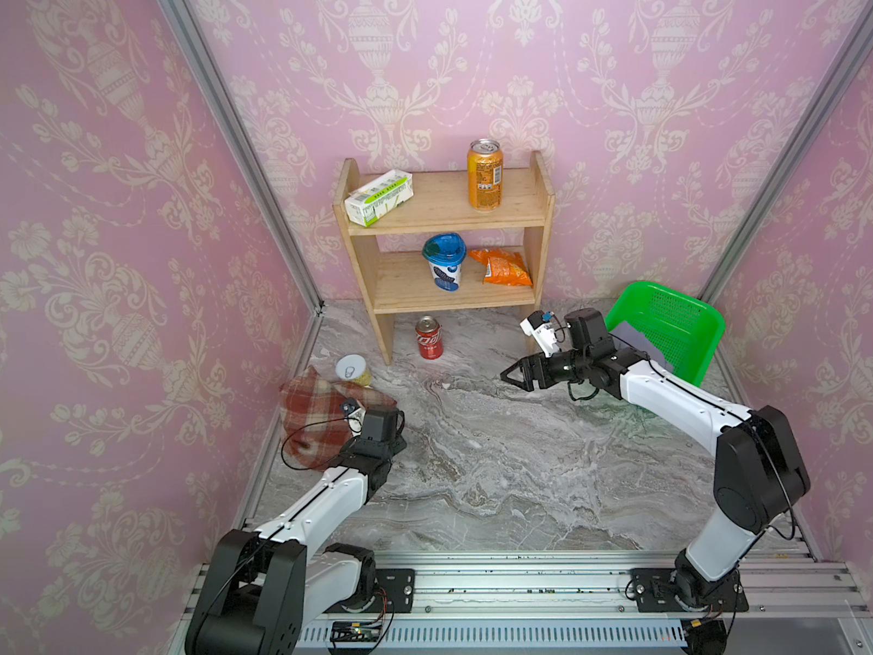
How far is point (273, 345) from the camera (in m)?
1.045
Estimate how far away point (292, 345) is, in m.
1.148
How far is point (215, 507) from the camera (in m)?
0.824
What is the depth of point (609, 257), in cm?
113.3
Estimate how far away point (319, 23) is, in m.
0.730
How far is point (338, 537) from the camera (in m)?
0.822
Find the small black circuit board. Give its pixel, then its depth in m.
(341, 632), 0.743 m
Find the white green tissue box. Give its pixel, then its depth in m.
(367, 204), 0.731 m
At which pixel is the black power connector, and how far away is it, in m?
(704, 633), 0.733 m
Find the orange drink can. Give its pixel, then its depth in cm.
(485, 165), 70.9 cm
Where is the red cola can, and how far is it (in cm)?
(428, 326), 102.5 cm
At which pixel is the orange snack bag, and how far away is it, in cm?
(506, 266), 92.3 cm
